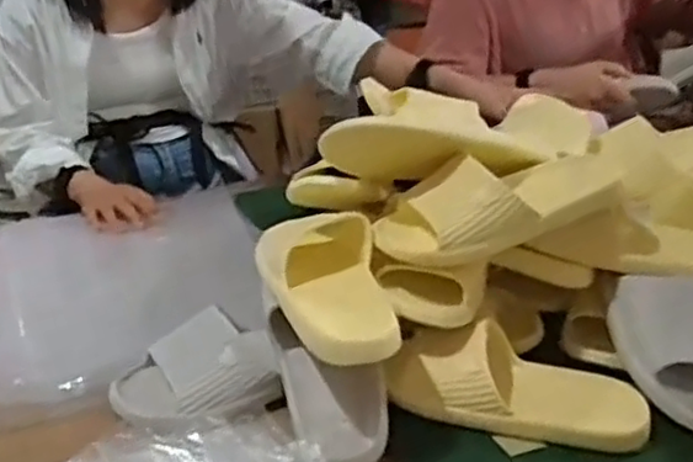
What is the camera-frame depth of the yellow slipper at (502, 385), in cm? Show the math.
Opposite edges: (385, 362), (651, 416)
Physical size across the line of sight ≈ 24.7 cm
Apparent size = √((651 − 385)² + (416 − 362)²) = 271 px
Focal length ≈ 800 px
Depth = focal length × physical size / apparent size = 800 × 24.7 / 271 = 72.9 cm
